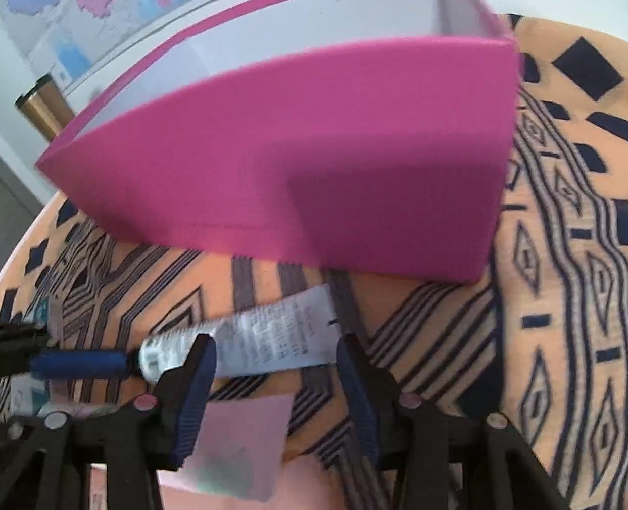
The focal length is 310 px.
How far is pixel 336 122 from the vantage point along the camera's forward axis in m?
0.081

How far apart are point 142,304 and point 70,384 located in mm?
83

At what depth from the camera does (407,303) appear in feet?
0.429

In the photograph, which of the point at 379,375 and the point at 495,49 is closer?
the point at 495,49

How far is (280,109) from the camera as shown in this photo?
0.082 meters

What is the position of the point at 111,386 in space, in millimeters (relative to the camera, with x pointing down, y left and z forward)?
(77, 117, 142)

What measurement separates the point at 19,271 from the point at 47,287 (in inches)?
5.82

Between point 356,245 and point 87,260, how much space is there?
0.812 ft

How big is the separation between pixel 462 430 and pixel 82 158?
0.207 metres

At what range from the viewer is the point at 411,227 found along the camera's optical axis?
4.32 inches

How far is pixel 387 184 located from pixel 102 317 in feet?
0.674

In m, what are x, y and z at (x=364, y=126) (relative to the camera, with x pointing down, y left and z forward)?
(-0.035, -0.014, 0.079)

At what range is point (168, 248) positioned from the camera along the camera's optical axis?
0.667 feet

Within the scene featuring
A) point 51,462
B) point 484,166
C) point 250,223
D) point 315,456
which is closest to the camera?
point 51,462

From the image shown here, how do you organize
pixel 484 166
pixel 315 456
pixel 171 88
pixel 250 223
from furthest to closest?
pixel 171 88, pixel 250 223, pixel 315 456, pixel 484 166

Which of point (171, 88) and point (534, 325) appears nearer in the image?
point (534, 325)

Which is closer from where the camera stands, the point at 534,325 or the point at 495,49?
the point at 495,49

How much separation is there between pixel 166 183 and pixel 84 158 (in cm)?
6.0

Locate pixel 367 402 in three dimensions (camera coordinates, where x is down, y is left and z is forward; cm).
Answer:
(4.1, -1.6, 8.0)

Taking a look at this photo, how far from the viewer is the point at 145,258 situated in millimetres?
205

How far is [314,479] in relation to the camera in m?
0.093

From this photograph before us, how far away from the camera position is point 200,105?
8.6 cm

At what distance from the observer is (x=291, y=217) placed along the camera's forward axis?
5.03 inches
